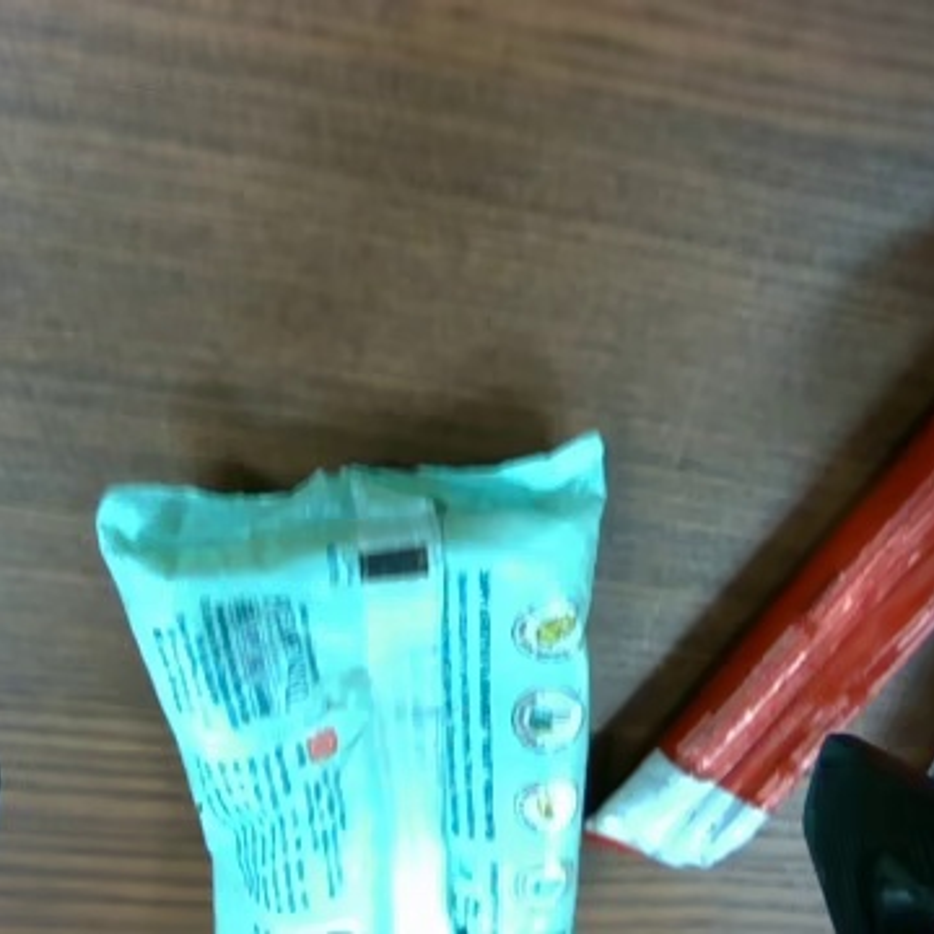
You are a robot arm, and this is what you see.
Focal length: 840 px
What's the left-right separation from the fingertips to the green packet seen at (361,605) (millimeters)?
Best guess: 6 millimeters to the left.
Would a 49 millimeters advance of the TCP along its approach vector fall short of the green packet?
no
